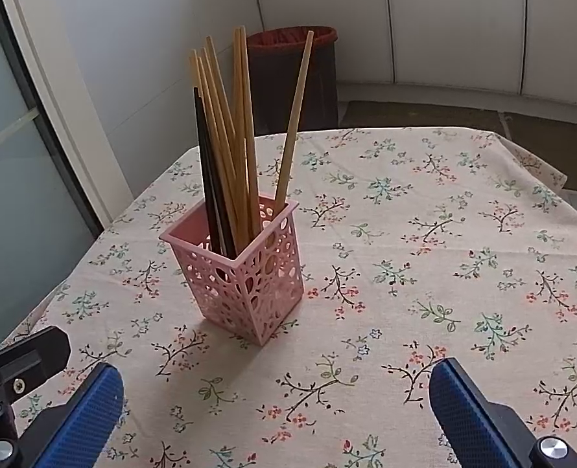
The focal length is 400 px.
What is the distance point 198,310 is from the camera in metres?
0.36

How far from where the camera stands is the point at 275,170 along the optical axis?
520 millimetres

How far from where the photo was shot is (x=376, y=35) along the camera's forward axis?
41.91 inches

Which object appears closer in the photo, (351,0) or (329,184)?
(329,184)

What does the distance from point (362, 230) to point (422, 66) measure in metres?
0.91

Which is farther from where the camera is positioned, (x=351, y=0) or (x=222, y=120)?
(x=351, y=0)

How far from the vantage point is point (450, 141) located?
19.51 inches

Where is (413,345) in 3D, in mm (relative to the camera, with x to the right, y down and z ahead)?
(100, 87, 298)

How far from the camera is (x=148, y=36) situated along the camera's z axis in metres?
0.70

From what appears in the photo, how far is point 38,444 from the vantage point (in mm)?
64

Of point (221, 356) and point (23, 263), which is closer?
point (221, 356)

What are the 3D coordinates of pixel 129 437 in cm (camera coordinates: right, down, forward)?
(-12.6, 16.0, 26.8)

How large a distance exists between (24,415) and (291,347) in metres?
0.26

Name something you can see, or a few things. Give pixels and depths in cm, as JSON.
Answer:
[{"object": "chopsticks", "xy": [240, 129], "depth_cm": 29.7}]

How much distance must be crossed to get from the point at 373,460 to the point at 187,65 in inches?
33.81

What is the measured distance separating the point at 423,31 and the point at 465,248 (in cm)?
90.7

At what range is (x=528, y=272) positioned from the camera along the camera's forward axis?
0.33 metres

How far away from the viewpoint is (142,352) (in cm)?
33.3
